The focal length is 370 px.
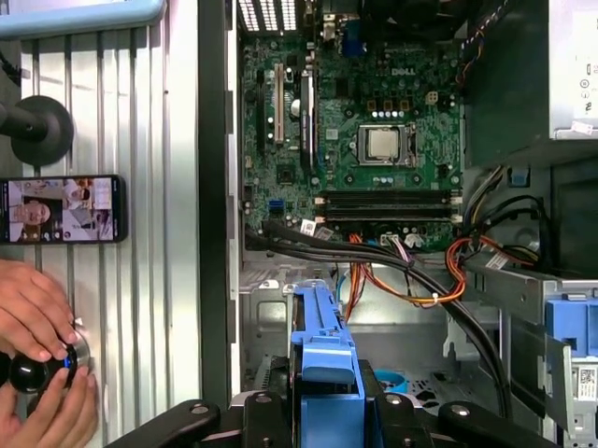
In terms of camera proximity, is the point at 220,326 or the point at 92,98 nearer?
the point at 220,326

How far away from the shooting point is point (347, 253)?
1.140ft

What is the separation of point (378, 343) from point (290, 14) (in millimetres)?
373

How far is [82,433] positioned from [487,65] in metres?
0.60

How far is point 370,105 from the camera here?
1.342ft

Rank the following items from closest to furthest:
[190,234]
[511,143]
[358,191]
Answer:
[511,143] → [358,191] → [190,234]

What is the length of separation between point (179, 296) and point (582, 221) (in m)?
0.45

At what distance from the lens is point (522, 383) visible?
29.6 centimetres

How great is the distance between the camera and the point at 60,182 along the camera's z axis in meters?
0.43

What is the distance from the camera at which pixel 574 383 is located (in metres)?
0.27

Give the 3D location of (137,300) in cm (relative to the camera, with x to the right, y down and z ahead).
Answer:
(-19.5, 8.7, 44.5)

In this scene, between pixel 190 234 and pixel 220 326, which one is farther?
pixel 190 234

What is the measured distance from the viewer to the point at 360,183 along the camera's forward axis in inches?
16.33

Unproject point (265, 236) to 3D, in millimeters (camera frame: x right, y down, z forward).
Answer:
(-37, 9, 405)

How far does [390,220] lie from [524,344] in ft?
0.56

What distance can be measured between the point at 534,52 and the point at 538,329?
215 mm

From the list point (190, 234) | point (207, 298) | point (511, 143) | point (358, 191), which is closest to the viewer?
point (207, 298)

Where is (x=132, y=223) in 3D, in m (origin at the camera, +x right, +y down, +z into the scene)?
(-0.200, -0.006, 0.440)

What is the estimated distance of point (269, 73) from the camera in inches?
16.37

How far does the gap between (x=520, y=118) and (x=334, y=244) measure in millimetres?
191

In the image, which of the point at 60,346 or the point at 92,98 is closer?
the point at 60,346

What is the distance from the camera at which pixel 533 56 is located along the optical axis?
29.1 centimetres

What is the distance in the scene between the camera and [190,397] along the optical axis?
1.436 ft
